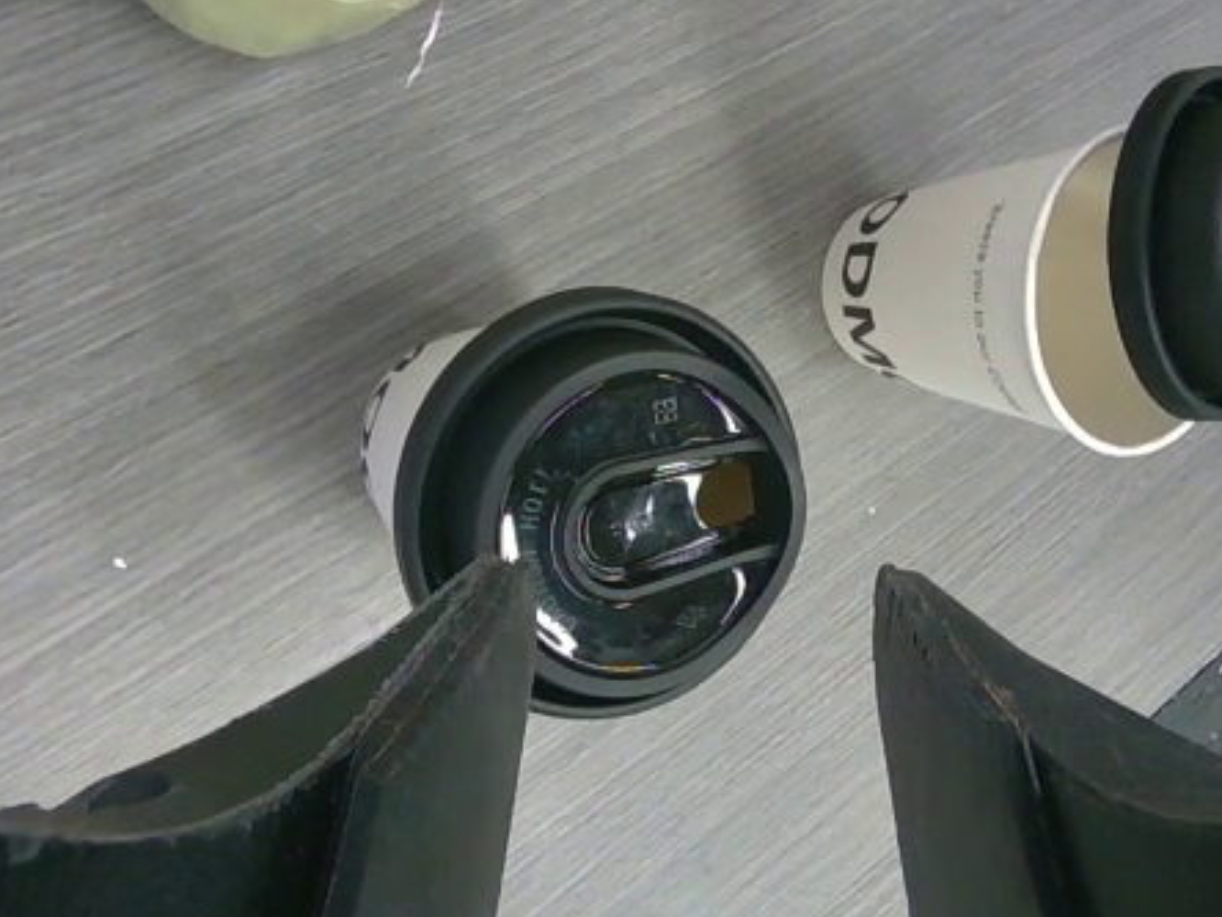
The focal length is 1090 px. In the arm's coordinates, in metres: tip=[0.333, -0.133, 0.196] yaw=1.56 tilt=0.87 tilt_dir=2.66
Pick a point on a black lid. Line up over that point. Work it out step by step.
Black lid: pixel (601, 441)
Spot straight below the gripper: (547, 509)
Offset right in the image ≈ 0.011 m
Offset up in the image ≈ 0.012 m
Image right, in the arm's axes = (cos(yaw), sin(yaw)) = (cos(1.56), sin(1.56)) = (0.011, 1.000)
Image up, in the arm's axes = (-sin(yaw), cos(yaw)) = (-1.000, 0.011)
Move = offset right × image right + offset up × image up = 0.011 × (0.011, 1.000) + 0.012 × (-1.000, 0.011) = (-0.012, 0.011) m
Target = tip + move = (0.333, -0.133) + (-0.012, 0.011) = (0.321, -0.122) m
Distance to move = √((-0.012)² + 0.011²) = 0.016 m
Lined up to begin with (within 0.02 m)? 0.016 < 0.02, so yes
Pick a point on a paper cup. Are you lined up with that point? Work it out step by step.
Paper cup: pixel (970, 287)
Spot straight below the gripper: (547, 509)
Offset right in the image ≈ 0.134 m
Offset up in the image ≈ 0.043 m
Image right, in the arm's axes = (cos(yaw), sin(yaw)) = (cos(1.56), sin(1.56)) = (0.011, 1.000)
Image up, in the arm's axes = (-sin(yaw), cos(yaw)) = (-1.000, 0.011)
Move = offset right × image right + offset up × image up = 0.134 × (0.011, 1.000) + 0.043 × (-1.000, 0.011) = (-0.042, 0.134) m
Target = tip + move = (0.333, -0.133) + (-0.042, 0.134) = (0.291, 0.001) m
Distance to move = √((-0.042)² + 0.134²) = 0.140 m
Lined up (within 0.02 m)? 0.140 ≥ 0.02, so no
